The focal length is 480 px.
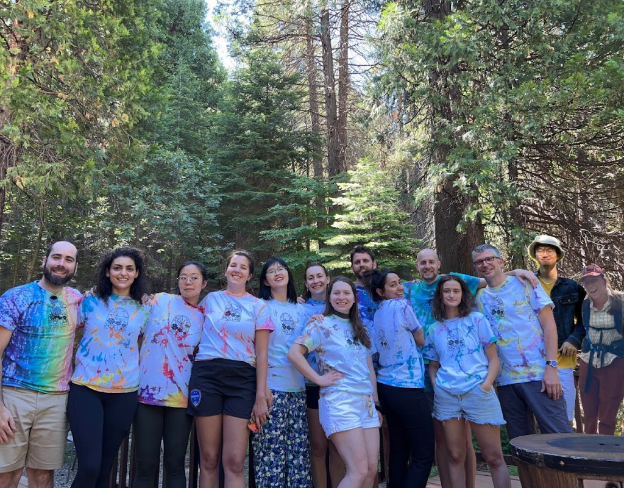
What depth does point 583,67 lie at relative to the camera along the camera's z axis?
6270 millimetres

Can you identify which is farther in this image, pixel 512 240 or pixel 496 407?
pixel 512 240

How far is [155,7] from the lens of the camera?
1069 cm

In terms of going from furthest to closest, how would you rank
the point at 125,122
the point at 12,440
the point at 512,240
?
the point at 125,122, the point at 512,240, the point at 12,440

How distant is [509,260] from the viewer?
7934mm

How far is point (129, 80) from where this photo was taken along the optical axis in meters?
8.29

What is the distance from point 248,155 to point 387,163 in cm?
427

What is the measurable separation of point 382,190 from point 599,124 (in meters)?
4.37

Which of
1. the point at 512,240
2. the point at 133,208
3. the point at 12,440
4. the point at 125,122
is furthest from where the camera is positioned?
the point at 133,208

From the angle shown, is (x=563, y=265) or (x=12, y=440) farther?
(x=563, y=265)

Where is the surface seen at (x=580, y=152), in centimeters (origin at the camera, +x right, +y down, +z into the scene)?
(407, -139, 722)

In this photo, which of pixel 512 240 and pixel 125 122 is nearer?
pixel 512 240

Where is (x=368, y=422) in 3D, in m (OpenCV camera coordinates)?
(0.38, 1.19, 3.18)

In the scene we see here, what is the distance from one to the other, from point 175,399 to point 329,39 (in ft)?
47.0

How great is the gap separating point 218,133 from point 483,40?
31.0 feet

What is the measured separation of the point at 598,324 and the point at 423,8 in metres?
6.15

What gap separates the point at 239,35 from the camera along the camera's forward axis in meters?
14.3

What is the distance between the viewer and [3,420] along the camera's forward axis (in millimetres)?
2861

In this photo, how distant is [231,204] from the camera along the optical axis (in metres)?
14.1

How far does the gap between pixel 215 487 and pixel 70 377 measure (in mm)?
1198

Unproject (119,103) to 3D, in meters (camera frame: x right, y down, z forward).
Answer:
(-3.37, -2.45, 8.30)

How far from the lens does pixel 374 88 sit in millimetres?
8430

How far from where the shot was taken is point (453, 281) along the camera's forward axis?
3643 millimetres
